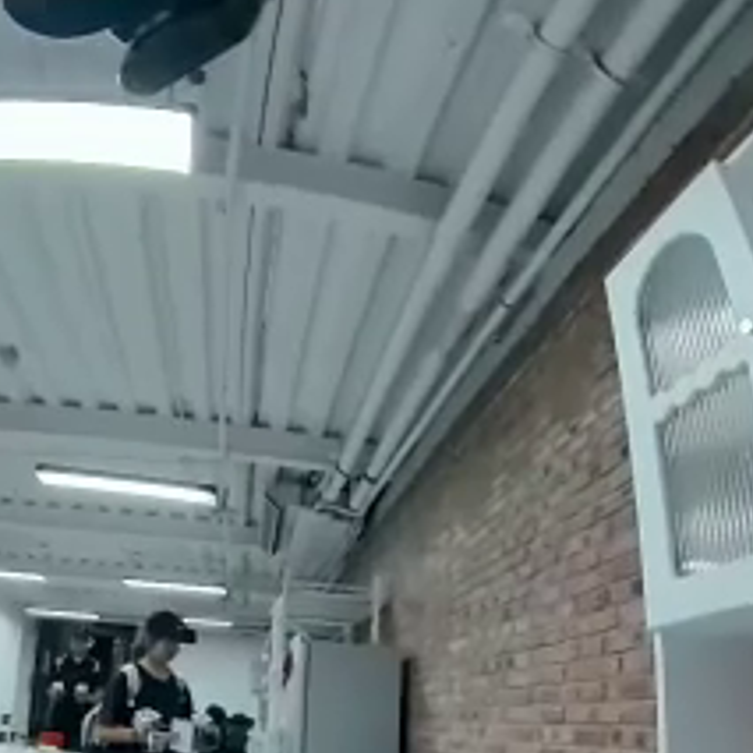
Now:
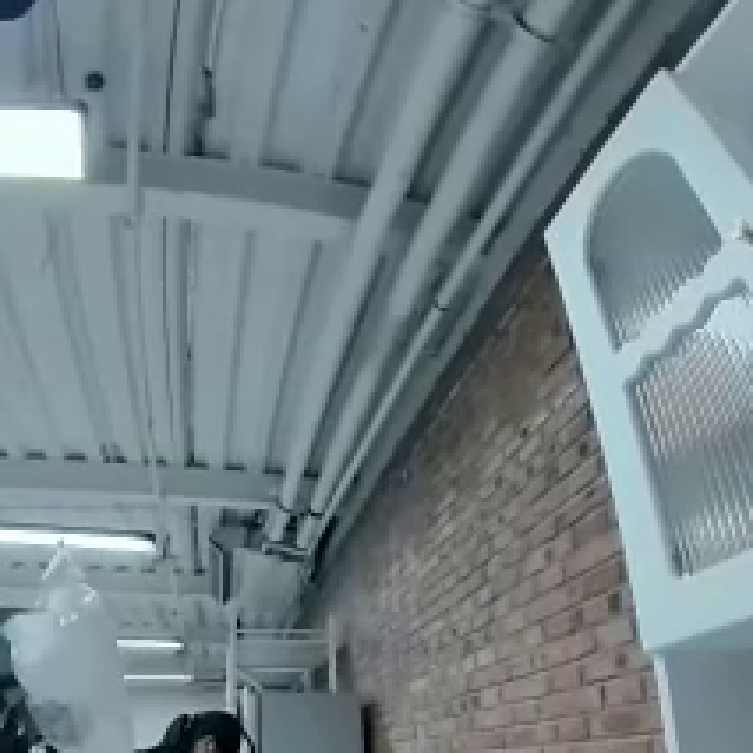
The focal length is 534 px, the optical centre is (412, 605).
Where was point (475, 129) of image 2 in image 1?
[551, 154]
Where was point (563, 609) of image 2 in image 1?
[594, 588]
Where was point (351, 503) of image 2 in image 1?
[404, 472]
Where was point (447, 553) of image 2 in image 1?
[494, 528]
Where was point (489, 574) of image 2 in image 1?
[531, 551]
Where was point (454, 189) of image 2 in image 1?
[529, 200]
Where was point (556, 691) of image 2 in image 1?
[581, 658]
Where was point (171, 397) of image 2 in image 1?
[243, 364]
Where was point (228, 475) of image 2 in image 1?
[289, 436]
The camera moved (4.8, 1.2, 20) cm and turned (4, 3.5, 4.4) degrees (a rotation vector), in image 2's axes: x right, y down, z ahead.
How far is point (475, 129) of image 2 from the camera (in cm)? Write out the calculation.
Match in image 1: (551, 154)
Lens distortion: too large to triangulate
Depth ≈ 96.1 cm
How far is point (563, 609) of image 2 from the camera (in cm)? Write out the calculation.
Match in image 1: (594, 588)
Lens distortion: small
Without the rotation = (594, 588) rotated by (-4, -3.5, -4.4) degrees = (558, 613)
Disparity in x = 558 - 563 = -5 px, too small to triangulate
Depth ≈ 113.4 cm
